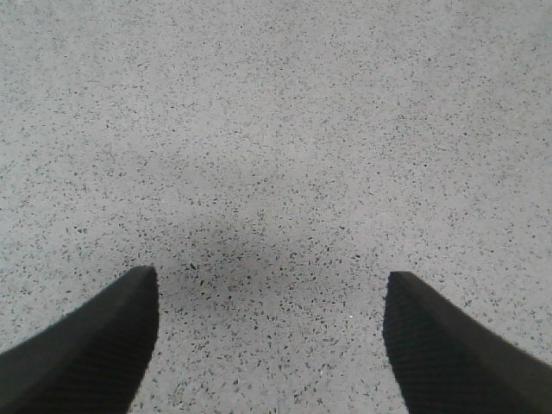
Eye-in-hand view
* **point [426, 324] distance from viewpoint (mm):** 92
* **3D distance between point [358, 36] and point [111, 341] (mm):** 394
* **distance camera to point [111, 341] (mm):** 87
* **depth of point [245, 18] (mm):** 418
* **lens-to-point [358, 36] distance (mm):** 415
* **depth diff point [277, 54] - point [19, 210] (mm):** 88
* **depth of point [21, 116] (mm):** 348
